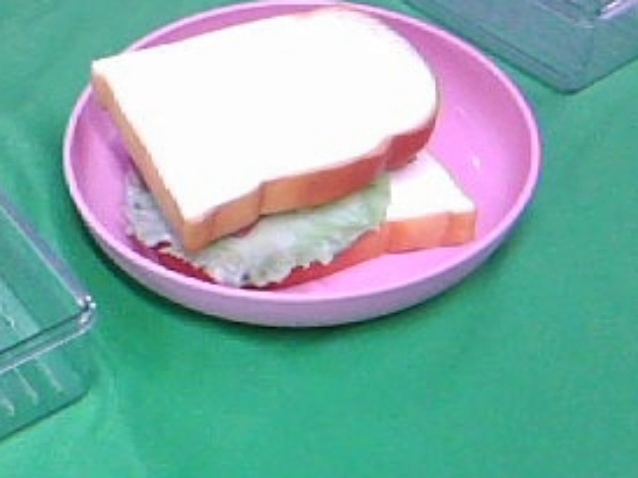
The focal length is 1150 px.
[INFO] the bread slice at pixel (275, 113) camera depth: 49.5 centimeters
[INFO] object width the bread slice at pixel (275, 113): 14.0 centimeters
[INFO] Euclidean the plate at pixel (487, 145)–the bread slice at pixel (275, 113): 10.4 centimeters
